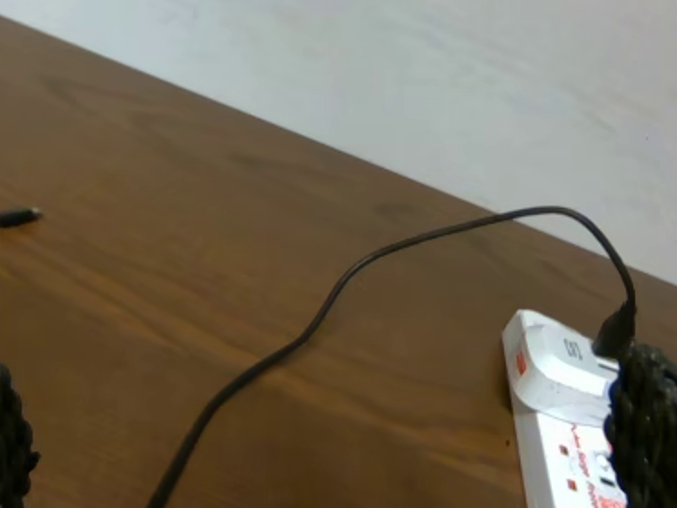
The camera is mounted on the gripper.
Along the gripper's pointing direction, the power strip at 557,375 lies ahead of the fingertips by 0.18 m.
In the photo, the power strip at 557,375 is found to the right of the gripper.
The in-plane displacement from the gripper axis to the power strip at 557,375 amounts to 0.14 m to the right and 0.15 m down.
